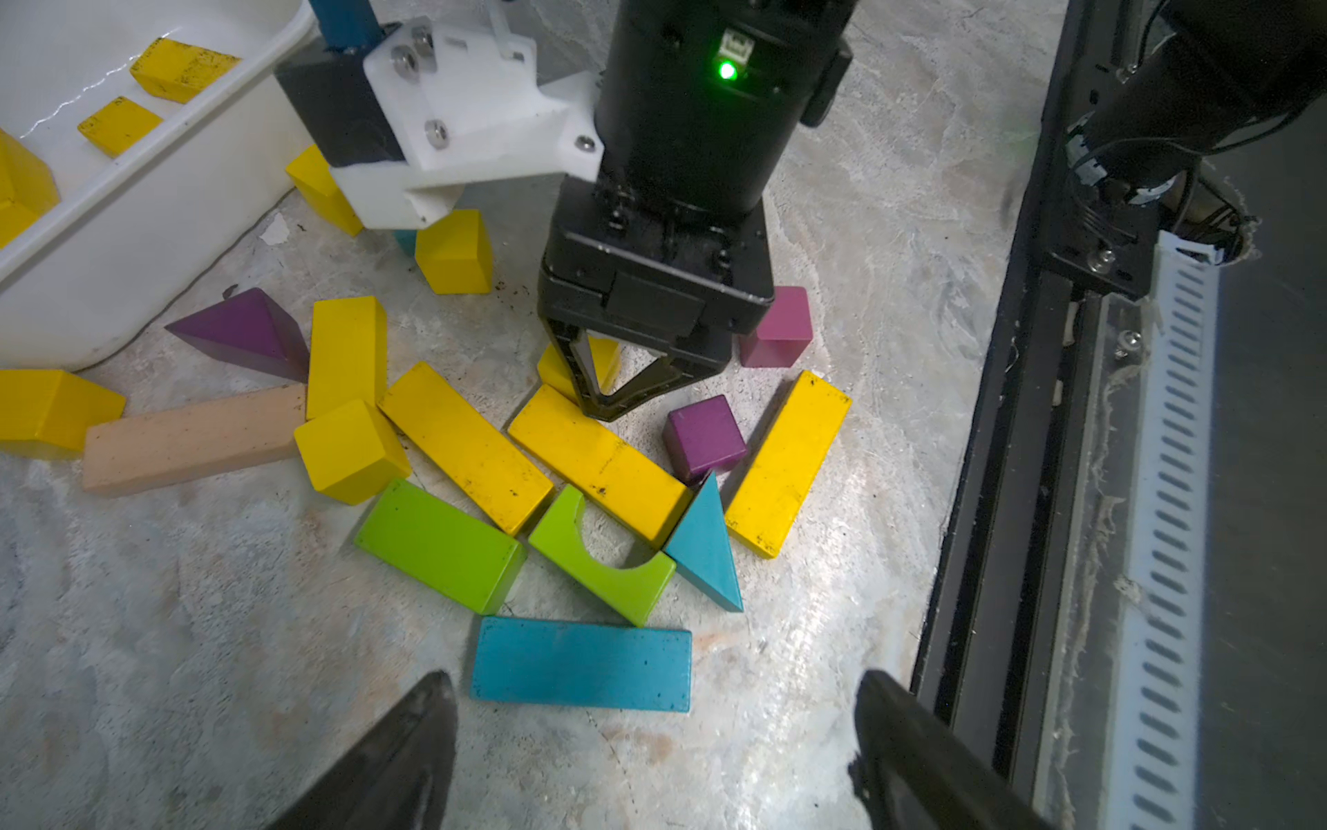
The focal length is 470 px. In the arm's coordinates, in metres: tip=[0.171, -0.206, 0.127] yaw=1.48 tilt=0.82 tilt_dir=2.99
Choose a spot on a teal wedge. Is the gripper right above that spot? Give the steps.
Teal wedge: pixel (706, 551)
Going straight down, the gripper lands at: (641, 646)
Error right in the image ≈ 0.027 m
Error up in the image ≈ 0.035 m
Image right, in the arm's axes = (cos(yaw), sin(yaw)) = (cos(1.48), sin(1.48)) = (0.091, 0.996)
Image up, in the arm's axes = (-sin(yaw), cos(yaw)) = (-0.996, 0.091)
Move = error right * image right + error up * image up = 0.027 * (0.091, 0.996) + 0.035 * (-0.996, 0.091) = (-0.032, 0.030) m
Goal = tip + move = (0.171, -0.206) + (-0.032, 0.030) = (0.139, -0.176) m
Length of the move = sqrt((-0.032)^2 + 0.030^2) = 0.044 m
Lined up (within 0.02 m)? 0.044 >= 0.02, so no
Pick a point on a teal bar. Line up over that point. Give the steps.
Teal bar: pixel (582, 662)
Going straight down, the gripper lands at: (641, 646)
Error right in the image ≈ -0.025 m
Error up in the image ≈ -0.005 m
Image right, in the arm's axes = (cos(yaw), sin(yaw)) = (cos(1.48), sin(1.48)) = (0.091, 0.996)
Image up, in the arm's axes = (-sin(yaw), cos(yaw)) = (-0.996, 0.091)
Move = error right * image right + error up * image up = -0.025 * (0.091, 0.996) + (-0.005) * (-0.996, 0.091) = (0.003, -0.025) m
Goal = tip + move = (0.171, -0.206) + (0.003, -0.025) = (0.174, -0.231) m
Length of the move = sqrt(0.003^2 + (-0.025)^2) = 0.025 m
Lined up to begin with (within 0.02 m)? 0.025 >= 0.02, so no
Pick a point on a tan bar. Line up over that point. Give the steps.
Tan bar: pixel (191, 437)
Going straight down, the gripper lands at: (641, 646)
Error right in the image ≈ -0.202 m
Error up in the image ≈ 0.082 m
Image right, in the arm's axes = (cos(yaw), sin(yaw)) = (cos(1.48), sin(1.48)) = (0.091, 0.996)
Image up, in the arm's axes = (-sin(yaw), cos(yaw)) = (-0.996, 0.091)
Move = error right * image right + error up * image up = -0.202 * (0.091, 0.996) + 0.082 * (-0.996, 0.091) = (-0.100, -0.194) m
Goal = tip + move = (0.171, -0.206) + (-0.100, -0.194) = (0.071, -0.400) m
Length of the move = sqrt((-0.100)^2 + (-0.194)^2) = 0.218 m
Lined up to begin with (within 0.02 m)? 0.218 >= 0.02, so no
